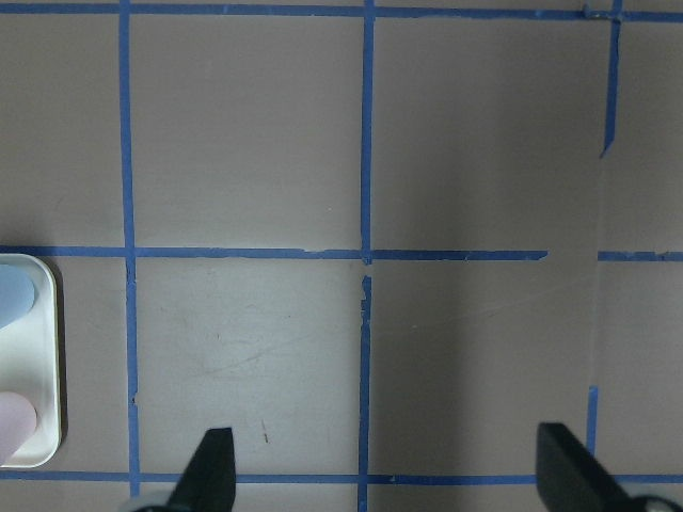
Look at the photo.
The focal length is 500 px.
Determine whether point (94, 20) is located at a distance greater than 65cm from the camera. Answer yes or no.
No
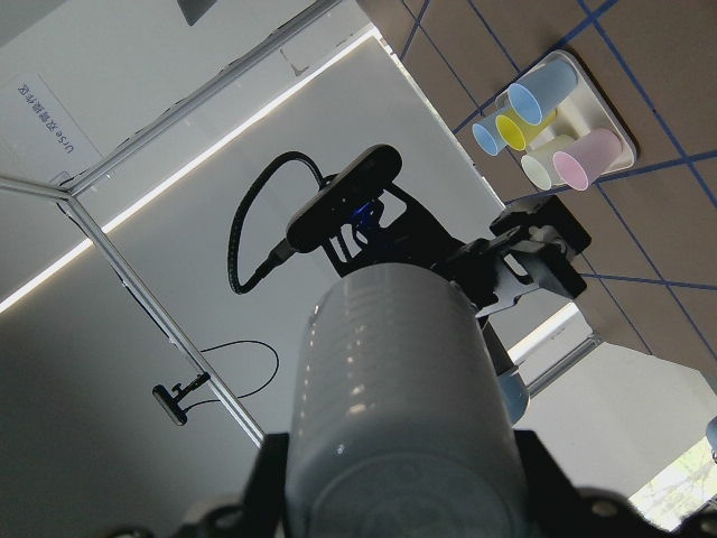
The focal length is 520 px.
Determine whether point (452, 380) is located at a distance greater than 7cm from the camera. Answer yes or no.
Yes
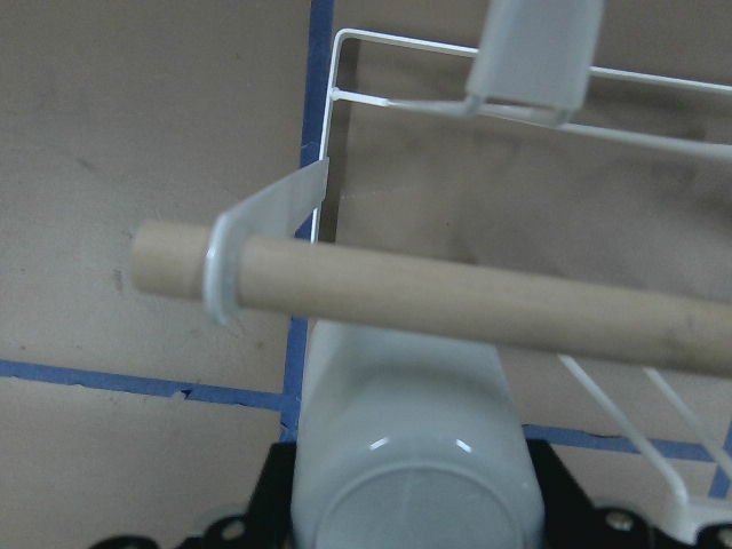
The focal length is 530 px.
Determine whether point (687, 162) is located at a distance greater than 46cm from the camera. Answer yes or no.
No
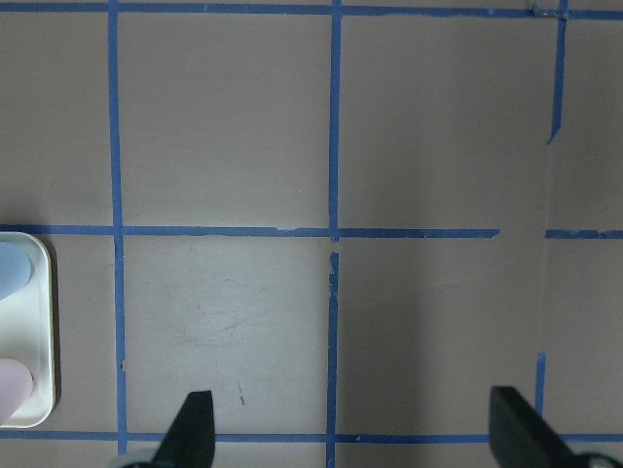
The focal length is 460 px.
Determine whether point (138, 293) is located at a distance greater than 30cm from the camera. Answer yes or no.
Yes
